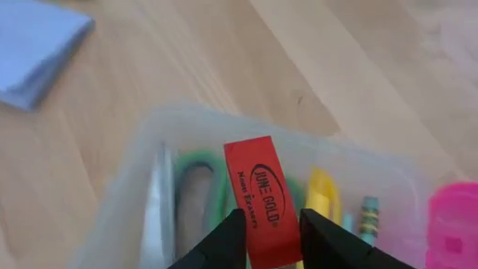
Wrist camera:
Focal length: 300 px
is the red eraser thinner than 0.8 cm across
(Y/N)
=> N
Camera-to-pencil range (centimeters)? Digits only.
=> 14.4
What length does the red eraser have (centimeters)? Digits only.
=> 4.9
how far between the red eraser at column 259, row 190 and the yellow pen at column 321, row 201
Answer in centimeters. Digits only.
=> 3.9
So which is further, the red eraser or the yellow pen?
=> yellow pen
